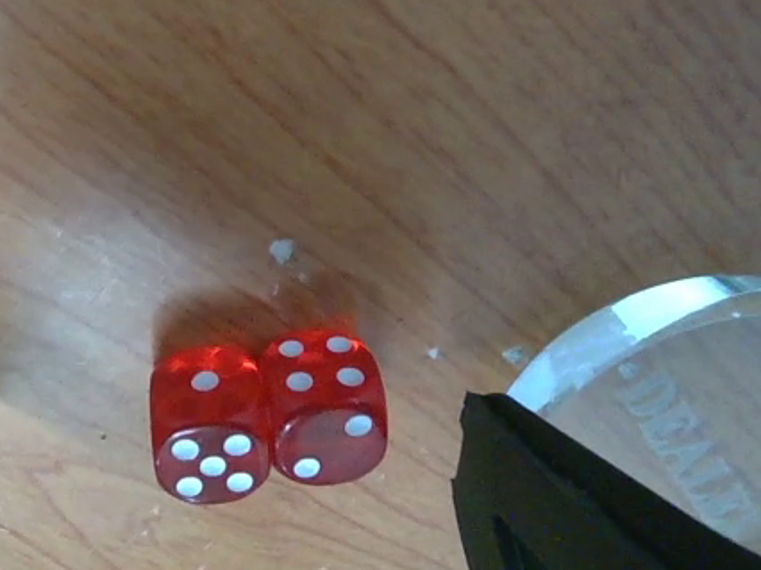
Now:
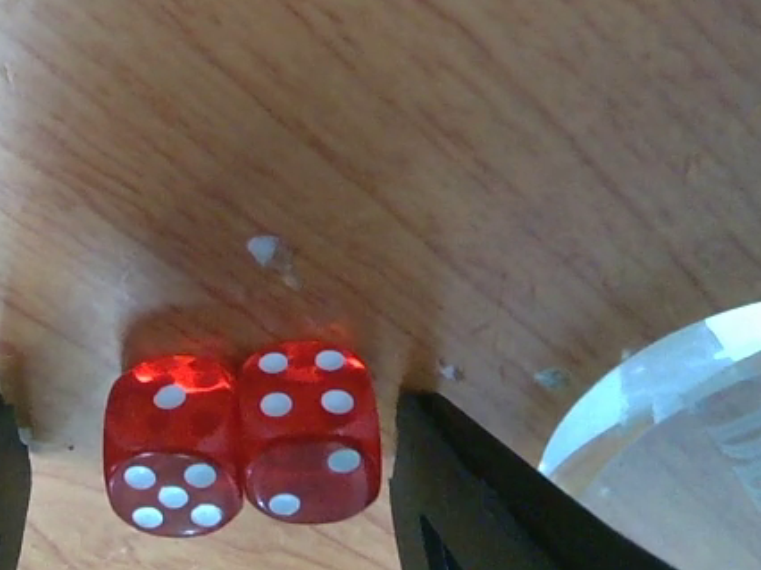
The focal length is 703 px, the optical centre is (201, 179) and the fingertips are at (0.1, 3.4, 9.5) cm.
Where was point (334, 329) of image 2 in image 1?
[339, 318]
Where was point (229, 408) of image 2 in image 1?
[258, 387]
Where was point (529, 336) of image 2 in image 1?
[499, 320]
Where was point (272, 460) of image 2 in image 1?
[298, 428]
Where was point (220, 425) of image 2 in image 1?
[252, 402]
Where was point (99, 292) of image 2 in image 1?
[138, 293]
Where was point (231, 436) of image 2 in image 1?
[262, 411]
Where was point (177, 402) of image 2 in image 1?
[212, 385]
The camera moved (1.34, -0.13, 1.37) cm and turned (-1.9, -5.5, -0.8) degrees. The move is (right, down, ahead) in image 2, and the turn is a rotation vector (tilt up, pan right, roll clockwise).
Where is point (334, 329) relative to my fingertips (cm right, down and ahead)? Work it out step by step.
Match in image 1: (339, 318)
Lens distortion: small
Without the rotation = (339, 318) rotated by (1.9, 5.5, 0.8) degrees = (408, 299)
Shift in x = 408 - 334 = 74 px
Pixels from centre = 408 - 201 = 207 px
Depth = (focal length * move right - pixels from centre * move ahead) / shift = (703 * 1.34 - 207 * 1.37) / 74 = (942.02 - 283.59) / 74 = 658.43 / 74 = 8.9 cm
Right of the camera = (x - centre x) * depth / focal length = (334 - 201) * 8.9 / 703 = 1.7 cm
Down from the camera = (y - centre y) * depth / focal length = (329 - 179) * 8.9 / 703 = 1.9 cm
From the fingertips = (right, down, depth) - fingertips = (1.7, 1.9, 8.9) - (0.1, 3.4, 9.5) = (1.6, -1.5, -0.6) cm
Between the fingers? maybe
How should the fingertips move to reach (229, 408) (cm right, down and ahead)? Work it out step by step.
Match in image 1: (258, 387)
Lens distortion: small
Without the rotation = (258, 387) rotated by (1.9, 5.5, 0.8) degrees = (323, 365)
Shift in x = 323 - 229 = 94 px
Pixels from centre = 323 - 201 = 122 px
Depth = (focal length * move right - pixels from centre * move ahead) / shift = (703 * 1.34 - 122 * 1.37) / 94 = (942.02 - 167.14) / 94 = 774.88 / 94 = 8.2 cm
Right of the camera = (x - centre x) * depth / focal length = (229 - 201) * 8.2 / 703 = 0.3 cm
Down from the camera = (y - centre y) * depth / focal length = (408 - 179) * 8.2 / 703 = 2.7 cm
From the fingertips = (right, down, depth) - fingertips = (0.3, 2.7, 8.2) - (0.1, 3.4, 9.5) = (0.2, -0.7, -1.3) cm
Between the fingers? maybe
